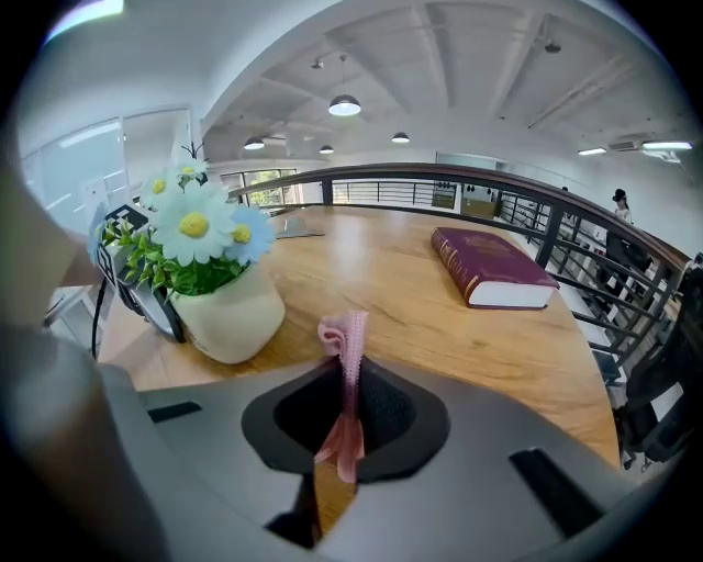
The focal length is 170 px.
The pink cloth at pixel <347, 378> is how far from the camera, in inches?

3.6

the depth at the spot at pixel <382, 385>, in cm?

7.2

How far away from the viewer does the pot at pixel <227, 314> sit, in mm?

113

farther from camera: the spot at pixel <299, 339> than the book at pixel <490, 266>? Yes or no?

No

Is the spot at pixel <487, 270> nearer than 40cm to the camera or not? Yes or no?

Yes

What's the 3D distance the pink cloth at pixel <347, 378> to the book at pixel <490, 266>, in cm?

22.5

